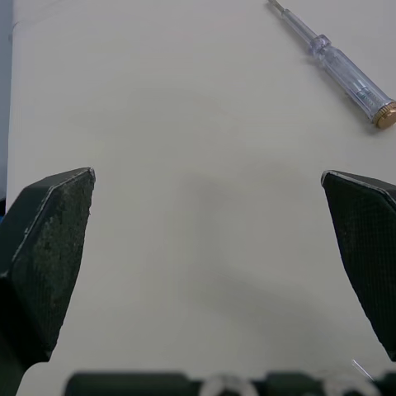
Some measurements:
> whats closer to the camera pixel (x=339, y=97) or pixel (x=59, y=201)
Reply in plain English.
Pixel (x=59, y=201) sits closer.
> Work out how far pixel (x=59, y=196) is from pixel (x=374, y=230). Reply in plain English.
Looks like 7.1 cm.
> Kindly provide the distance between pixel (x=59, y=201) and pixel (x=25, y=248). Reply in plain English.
roughly 1.6 cm
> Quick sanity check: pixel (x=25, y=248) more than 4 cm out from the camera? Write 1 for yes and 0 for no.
1
